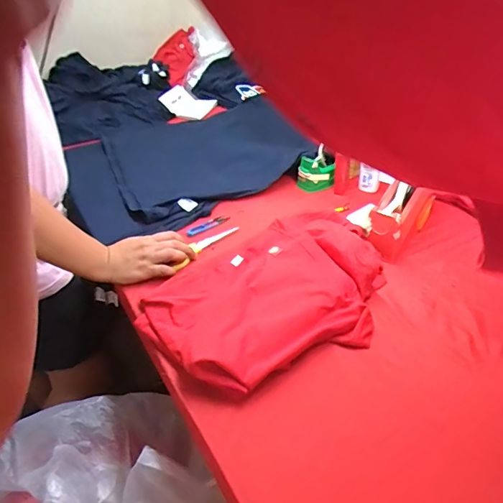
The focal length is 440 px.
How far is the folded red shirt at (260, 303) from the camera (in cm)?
70.9
